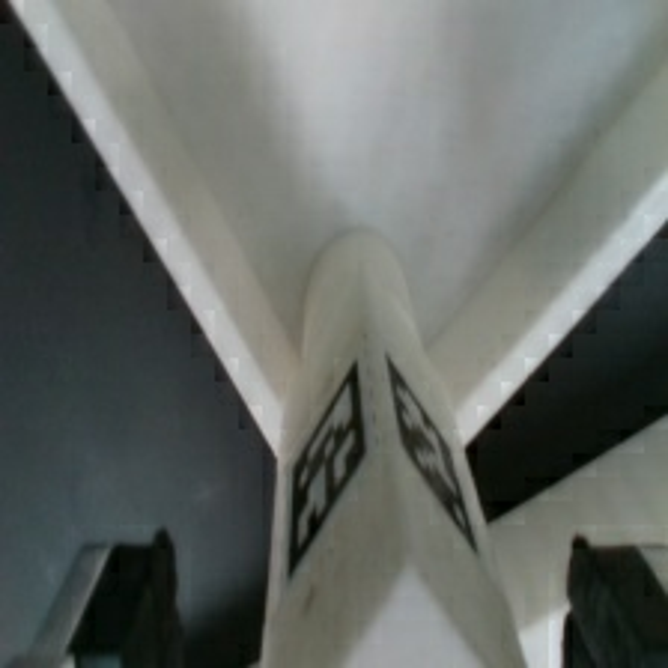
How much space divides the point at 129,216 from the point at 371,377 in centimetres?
9.0

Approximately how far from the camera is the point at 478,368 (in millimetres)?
132

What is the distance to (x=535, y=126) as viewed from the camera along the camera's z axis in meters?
0.139

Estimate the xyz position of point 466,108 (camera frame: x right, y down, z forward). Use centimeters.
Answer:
(3.7, -3.6, 13.6)

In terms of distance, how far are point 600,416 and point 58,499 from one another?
0.189 metres

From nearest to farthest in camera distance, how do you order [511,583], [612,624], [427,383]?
[612,624]
[427,383]
[511,583]

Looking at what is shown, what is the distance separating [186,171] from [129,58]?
0.021 meters

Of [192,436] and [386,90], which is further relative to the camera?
[192,436]

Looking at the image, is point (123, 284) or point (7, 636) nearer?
point (123, 284)

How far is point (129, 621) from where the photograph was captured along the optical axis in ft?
0.226

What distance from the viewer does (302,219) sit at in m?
0.141

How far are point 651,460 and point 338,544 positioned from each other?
13.7 cm

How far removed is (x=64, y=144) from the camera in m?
0.135

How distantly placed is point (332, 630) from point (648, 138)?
0.398 ft

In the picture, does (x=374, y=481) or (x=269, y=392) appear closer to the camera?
(x=374, y=481)

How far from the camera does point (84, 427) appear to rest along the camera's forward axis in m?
0.157

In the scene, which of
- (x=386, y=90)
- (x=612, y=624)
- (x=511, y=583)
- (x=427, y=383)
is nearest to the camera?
(x=612, y=624)

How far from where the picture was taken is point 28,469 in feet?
0.525

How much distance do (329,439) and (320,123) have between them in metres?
0.064

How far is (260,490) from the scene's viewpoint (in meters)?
0.166

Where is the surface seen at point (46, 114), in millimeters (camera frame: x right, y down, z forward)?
(-82, -34, 133)

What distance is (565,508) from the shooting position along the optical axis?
163 mm

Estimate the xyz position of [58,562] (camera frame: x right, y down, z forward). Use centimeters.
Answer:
(-10.1, 4.7, 17.0)
